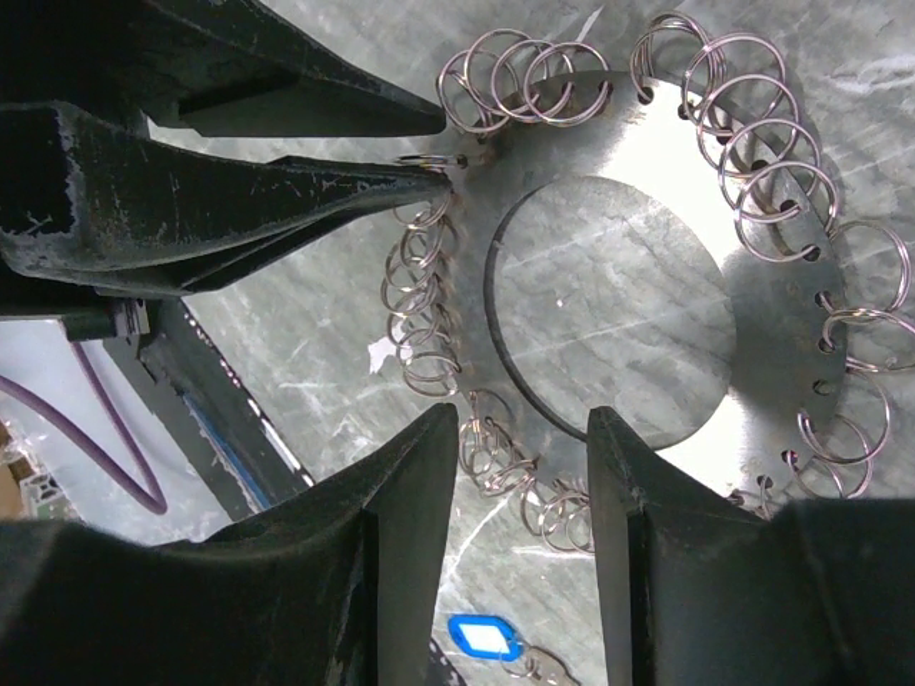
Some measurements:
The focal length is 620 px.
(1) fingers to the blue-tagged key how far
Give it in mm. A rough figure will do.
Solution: 178
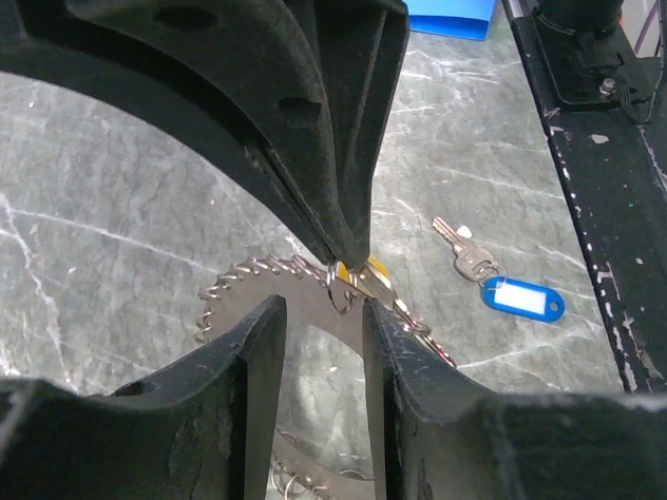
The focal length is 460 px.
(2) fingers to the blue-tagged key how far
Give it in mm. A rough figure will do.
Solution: 171
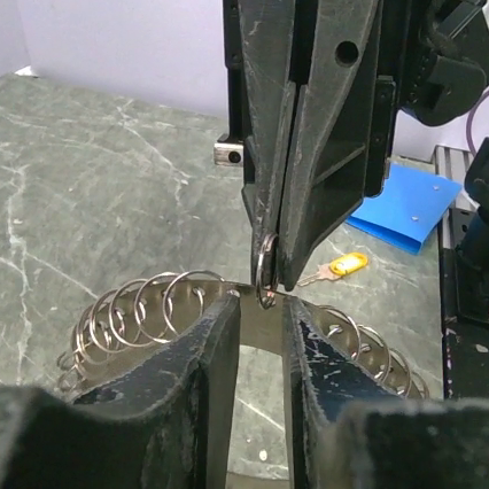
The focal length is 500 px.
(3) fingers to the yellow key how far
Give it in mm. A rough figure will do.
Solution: 397
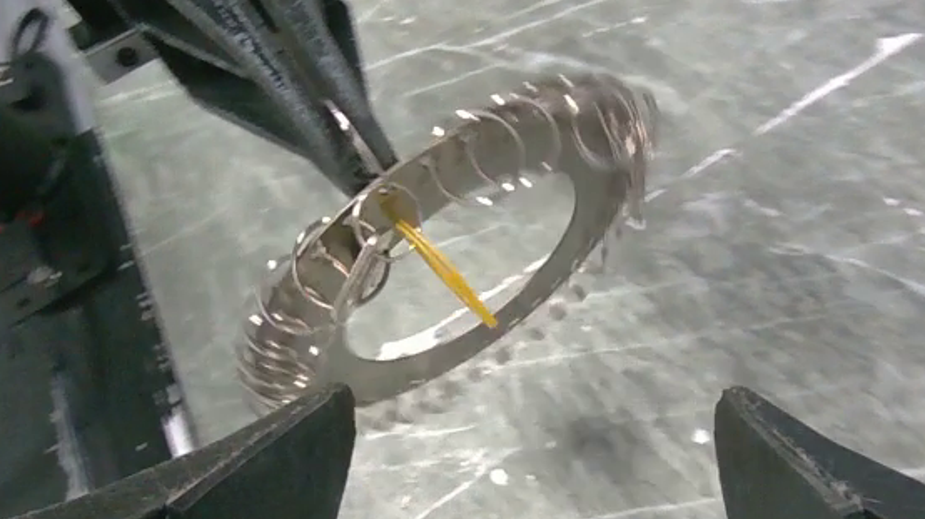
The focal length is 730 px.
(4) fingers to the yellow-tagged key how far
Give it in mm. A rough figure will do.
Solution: 50
